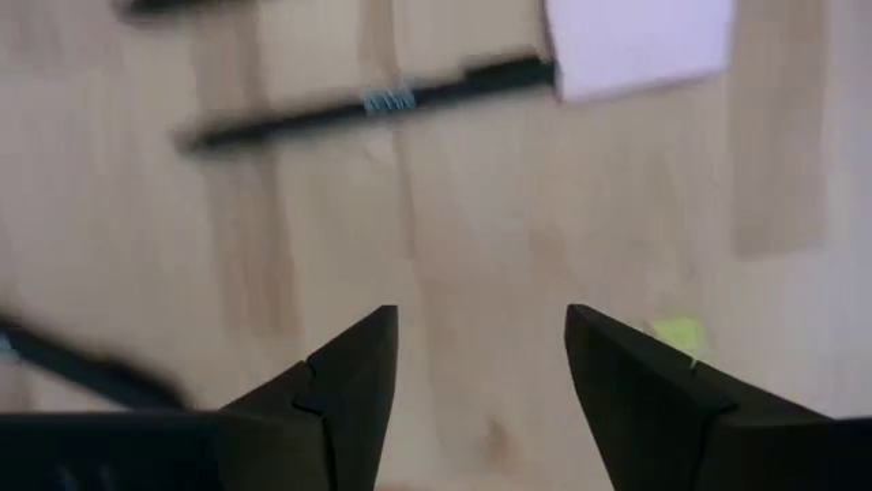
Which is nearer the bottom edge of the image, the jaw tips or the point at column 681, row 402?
the point at column 681, row 402

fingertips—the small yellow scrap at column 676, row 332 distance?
5.1 in

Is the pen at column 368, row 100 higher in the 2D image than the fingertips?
yes

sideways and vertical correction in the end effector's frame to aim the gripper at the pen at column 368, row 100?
left by 1.4 in, up by 2.0 in

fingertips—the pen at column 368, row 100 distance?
3.7 in

